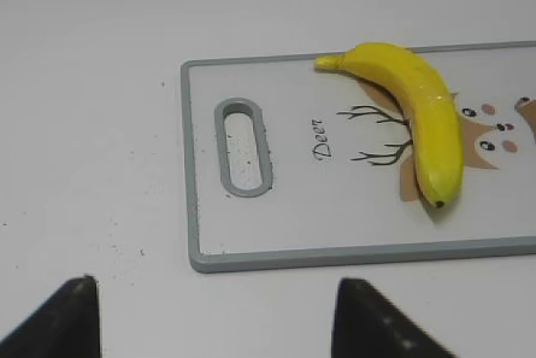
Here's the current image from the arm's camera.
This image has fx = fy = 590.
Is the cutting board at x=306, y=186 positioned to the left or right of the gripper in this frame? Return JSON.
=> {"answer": "right"}
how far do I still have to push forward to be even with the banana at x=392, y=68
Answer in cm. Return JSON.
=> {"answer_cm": 40.3}
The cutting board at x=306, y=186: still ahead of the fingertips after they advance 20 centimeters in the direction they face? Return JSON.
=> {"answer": true}
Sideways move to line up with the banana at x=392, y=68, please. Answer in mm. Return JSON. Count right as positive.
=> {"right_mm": 155}
